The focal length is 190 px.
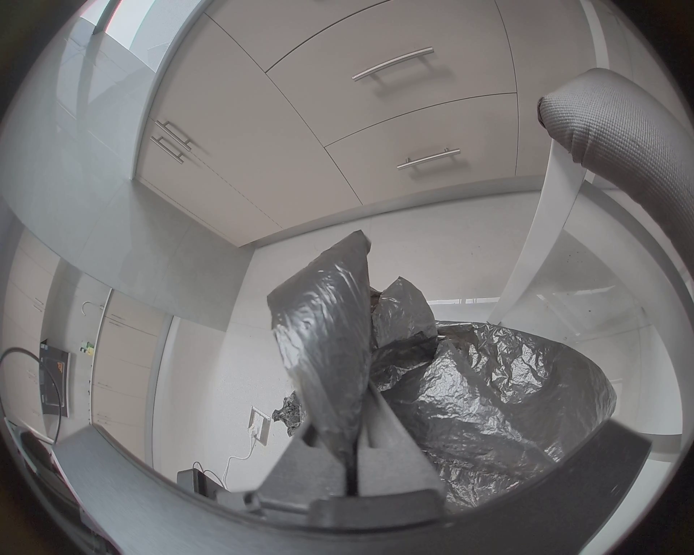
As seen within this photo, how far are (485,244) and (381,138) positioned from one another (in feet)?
1.249

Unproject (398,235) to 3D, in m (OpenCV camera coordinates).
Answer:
(0.166, -0.139, 0.592)

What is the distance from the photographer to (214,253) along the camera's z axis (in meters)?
0.838

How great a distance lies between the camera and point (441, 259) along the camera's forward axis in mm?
485

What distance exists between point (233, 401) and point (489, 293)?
100.3cm

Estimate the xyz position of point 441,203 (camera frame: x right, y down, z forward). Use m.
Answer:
(0.315, -0.249, 0.559)

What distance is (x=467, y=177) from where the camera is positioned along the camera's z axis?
406 mm

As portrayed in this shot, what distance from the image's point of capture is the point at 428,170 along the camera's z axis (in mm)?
417

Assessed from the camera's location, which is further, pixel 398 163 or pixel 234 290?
pixel 234 290

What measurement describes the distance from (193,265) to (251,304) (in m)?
0.347

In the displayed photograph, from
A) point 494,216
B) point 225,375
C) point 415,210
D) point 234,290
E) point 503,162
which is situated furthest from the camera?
point 234,290

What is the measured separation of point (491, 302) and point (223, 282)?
1.109 metres

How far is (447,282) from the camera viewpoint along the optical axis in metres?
0.451

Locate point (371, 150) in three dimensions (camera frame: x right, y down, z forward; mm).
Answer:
(59, -309, 397)

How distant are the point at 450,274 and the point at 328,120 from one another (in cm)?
47.6

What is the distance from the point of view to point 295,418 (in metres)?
0.423

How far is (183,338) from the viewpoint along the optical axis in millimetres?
1164

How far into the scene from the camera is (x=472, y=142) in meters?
0.315

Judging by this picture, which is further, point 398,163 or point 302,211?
point 302,211

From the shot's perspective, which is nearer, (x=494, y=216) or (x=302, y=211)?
(x=494, y=216)

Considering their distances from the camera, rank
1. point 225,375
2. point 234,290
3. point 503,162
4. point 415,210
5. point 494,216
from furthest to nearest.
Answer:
point 234,290, point 225,375, point 415,210, point 494,216, point 503,162

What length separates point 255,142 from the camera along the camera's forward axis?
39.7 cm

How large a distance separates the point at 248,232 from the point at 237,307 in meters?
0.401
